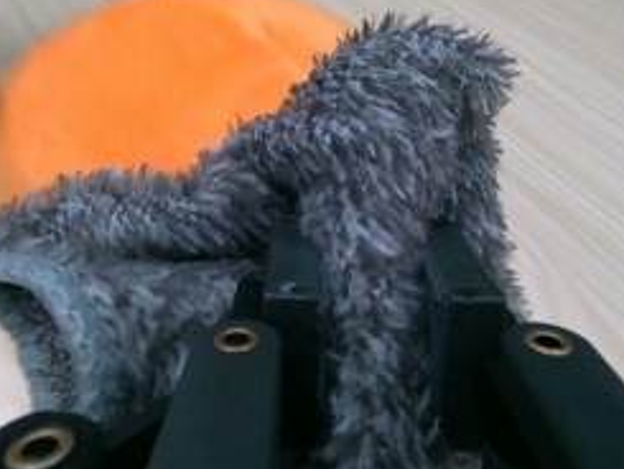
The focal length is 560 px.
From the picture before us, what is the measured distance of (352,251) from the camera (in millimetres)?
84

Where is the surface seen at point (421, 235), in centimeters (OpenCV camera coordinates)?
(1.7, 0.0, 8.8)

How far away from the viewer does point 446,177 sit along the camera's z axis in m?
0.093

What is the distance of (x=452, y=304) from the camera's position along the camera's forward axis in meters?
0.073

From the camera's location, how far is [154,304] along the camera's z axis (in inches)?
3.46

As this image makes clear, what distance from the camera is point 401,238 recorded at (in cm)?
8.6

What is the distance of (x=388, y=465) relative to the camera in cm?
7.5

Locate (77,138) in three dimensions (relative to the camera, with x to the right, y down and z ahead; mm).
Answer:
(-56, -23, 131)

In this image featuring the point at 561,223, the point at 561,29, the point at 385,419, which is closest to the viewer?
the point at 385,419

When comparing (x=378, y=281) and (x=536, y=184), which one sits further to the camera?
(x=536, y=184)

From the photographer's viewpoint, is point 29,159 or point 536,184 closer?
point 29,159

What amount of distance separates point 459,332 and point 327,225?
26 mm

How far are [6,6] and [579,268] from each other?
0.331m

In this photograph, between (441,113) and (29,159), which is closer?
(441,113)

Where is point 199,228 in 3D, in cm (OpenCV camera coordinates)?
(-1.9, -0.1, 9.6)

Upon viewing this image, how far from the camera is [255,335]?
70 millimetres

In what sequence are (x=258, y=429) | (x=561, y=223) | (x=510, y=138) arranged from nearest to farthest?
(x=258, y=429) < (x=561, y=223) < (x=510, y=138)

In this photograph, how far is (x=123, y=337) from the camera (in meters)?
0.086

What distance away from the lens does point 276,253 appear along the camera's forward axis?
83 millimetres

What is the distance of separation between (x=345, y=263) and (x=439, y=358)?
0.062 ft

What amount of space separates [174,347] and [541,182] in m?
0.209

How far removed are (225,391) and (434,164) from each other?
0.050 m

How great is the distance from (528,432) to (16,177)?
11.9cm
